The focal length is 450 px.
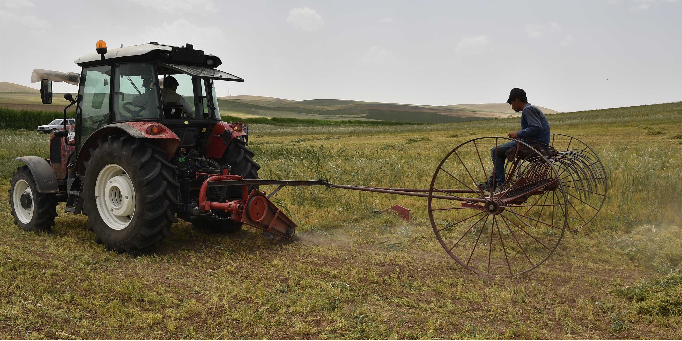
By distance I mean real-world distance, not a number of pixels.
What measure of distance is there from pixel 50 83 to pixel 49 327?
11.8 feet

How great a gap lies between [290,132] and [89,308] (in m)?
32.8

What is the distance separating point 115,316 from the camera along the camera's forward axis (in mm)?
3416

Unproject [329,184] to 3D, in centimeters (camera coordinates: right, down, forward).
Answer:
(-14, 17, 545)

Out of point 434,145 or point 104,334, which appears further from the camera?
point 434,145

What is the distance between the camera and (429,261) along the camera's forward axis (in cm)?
506

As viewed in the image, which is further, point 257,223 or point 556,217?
point 556,217

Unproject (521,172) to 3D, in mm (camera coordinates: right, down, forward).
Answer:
(2329, 30, 5859)

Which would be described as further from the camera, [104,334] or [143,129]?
[143,129]

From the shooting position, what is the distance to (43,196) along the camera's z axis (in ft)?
19.5

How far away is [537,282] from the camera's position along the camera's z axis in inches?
176

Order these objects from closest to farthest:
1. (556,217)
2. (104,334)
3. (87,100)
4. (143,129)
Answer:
(104,334)
(143,129)
(87,100)
(556,217)

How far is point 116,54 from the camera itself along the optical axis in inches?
208

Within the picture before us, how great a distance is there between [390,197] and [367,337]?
496 cm

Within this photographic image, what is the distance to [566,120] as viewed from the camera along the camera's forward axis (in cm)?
3503

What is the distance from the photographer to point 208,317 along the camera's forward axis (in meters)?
3.47

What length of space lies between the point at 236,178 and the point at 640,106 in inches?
2220

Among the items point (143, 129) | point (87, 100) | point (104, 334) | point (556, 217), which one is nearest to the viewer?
point (104, 334)

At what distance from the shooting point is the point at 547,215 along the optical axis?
6.82 meters

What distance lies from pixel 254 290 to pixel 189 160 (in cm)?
217

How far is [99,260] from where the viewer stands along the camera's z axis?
4.82 meters

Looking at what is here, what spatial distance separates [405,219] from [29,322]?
487 centimetres

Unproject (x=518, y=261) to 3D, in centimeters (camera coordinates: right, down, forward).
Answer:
(202, 104, 517)
